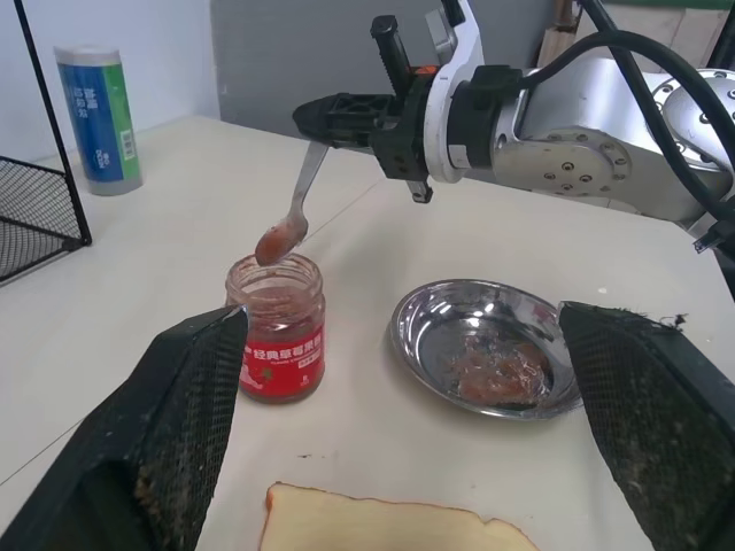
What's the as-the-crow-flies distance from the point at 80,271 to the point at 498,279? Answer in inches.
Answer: 13.9
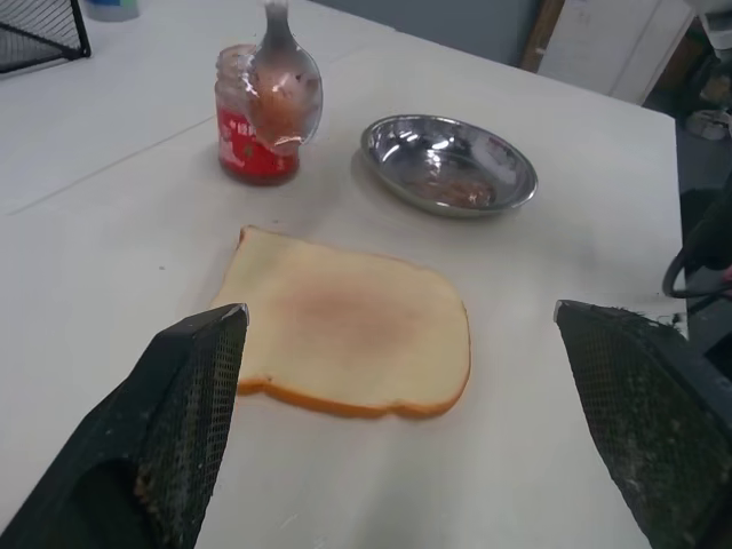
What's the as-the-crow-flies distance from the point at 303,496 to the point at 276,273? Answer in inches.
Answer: 4.5
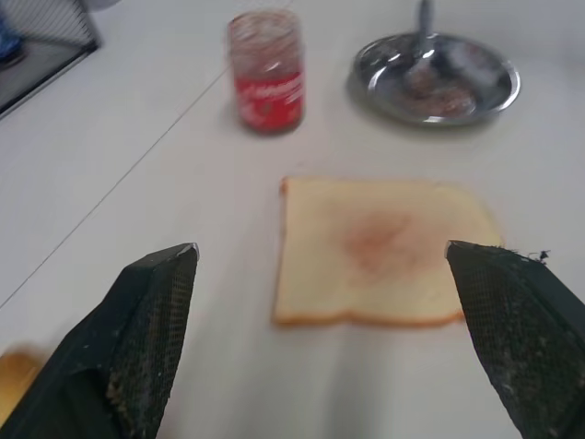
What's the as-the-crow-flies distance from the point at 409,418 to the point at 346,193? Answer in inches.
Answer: 5.3
